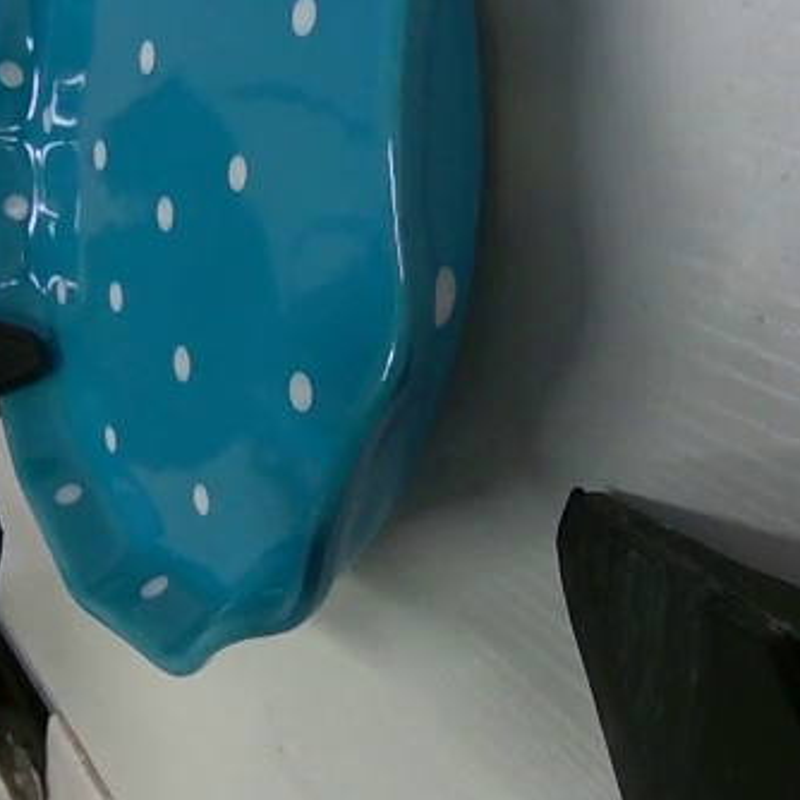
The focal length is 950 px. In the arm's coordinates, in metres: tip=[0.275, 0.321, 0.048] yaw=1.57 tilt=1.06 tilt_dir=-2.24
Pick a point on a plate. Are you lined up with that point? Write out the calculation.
Plate: at (235, 214)
Spot straight below the gripper: (459, 454)
Gap right in the image ≈ -0.051 m
Gap up in the image ≈ 0.040 m
Image right, in the arm's axes = (cos(yaw), sin(yaw)) = (cos(1.57), sin(1.57)) = (0.001, 1.000)
Image up, in the arm's axes = (-sin(yaw), cos(yaw)) = (-1.000, 0.001)
Move = gap right × image right + gap up × image up = -0.051 × (0.001, 1.000) + 0.040 × (-1.000, 0.001) = (-0.040, -0.051) m
New position = tip + move = (0.275, 0.321) + (-0.040, -0.051) = (0.235, 0.270) m
Length of the move = √((-0.040)² + (-0.051)²) = 0.065 m
Lined up (within 0.02 m)? 0.065 ≥ 0.02, so no
